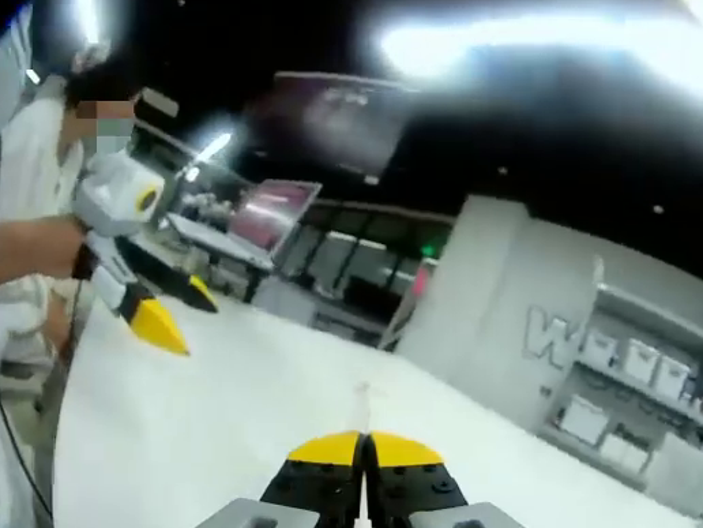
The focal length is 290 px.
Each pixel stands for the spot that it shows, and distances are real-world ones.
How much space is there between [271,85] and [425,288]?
2.798 metres

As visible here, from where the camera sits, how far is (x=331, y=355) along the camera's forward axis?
0.687 m

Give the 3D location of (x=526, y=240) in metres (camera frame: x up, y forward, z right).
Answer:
(0.308, 2.765, 1.927)

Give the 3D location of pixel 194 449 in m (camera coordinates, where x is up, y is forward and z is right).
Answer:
(-0.134, 0.158, -0.120)

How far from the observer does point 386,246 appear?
4.233 m

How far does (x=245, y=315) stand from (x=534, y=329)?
2.703 m

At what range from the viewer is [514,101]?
6.489 feet

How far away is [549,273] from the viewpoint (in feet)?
8.100

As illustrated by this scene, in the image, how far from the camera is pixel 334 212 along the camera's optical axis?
194.65 inches

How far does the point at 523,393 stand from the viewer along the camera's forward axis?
214.3cm

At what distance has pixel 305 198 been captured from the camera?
2.506 ft

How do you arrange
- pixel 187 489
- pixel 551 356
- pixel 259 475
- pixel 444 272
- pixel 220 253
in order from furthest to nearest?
pixel 444 272 > pixel 551 356 > pixel 220 253 > pixel 259 475 > pixel 187 489

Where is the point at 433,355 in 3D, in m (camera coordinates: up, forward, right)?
(-0.974, 2.907, 0.895)

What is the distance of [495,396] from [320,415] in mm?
2654

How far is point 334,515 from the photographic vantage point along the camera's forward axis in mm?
53

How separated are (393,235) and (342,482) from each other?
4240mm

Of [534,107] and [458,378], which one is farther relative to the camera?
[458,378]

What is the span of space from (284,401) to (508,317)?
2.837 m

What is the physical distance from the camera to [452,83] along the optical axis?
7.245 feet

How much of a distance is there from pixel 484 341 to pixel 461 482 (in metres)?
2.690

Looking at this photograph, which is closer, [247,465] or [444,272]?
[247,465]

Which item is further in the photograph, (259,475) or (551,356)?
(551,356)

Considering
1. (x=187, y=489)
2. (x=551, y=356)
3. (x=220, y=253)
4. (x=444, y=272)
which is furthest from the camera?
(x=444, y=272)
